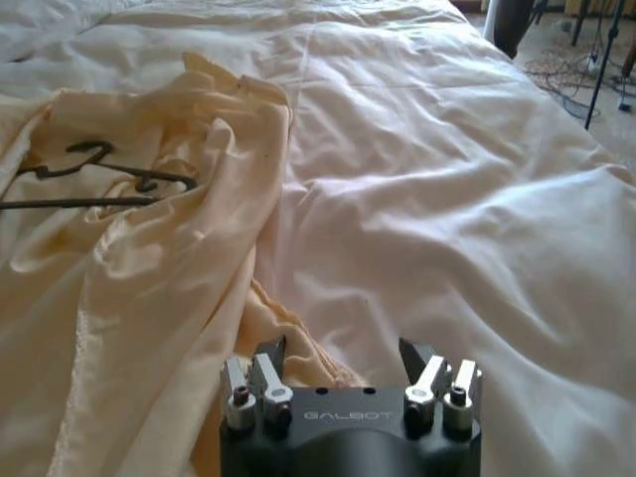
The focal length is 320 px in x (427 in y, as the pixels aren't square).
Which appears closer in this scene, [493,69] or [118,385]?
[118,385]

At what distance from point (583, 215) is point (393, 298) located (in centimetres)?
20.4

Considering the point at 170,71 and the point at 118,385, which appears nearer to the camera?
the point at 118,385

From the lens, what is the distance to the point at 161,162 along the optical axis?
401 millimetres

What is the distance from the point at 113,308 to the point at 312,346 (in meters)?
0.15

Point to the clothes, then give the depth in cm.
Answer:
(148,259), 26.8 cm

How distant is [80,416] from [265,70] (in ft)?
1.73

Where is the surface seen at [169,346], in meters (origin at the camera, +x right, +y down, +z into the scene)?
(-0.102, 0.050, 0.215)

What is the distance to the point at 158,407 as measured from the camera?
0.18m

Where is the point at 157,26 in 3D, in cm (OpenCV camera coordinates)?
(-44.4, -44.5, 86.5)

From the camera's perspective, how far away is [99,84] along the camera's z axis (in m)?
0.58

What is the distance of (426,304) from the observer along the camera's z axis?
9.43 inches

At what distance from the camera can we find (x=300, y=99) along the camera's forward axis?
49.5 centimetres

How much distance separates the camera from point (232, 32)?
2.694ft

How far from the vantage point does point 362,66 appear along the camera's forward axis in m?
0.60

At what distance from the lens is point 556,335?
0.720 ft

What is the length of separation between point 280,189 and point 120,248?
0.502 feet

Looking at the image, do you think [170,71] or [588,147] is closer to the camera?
[588,147]
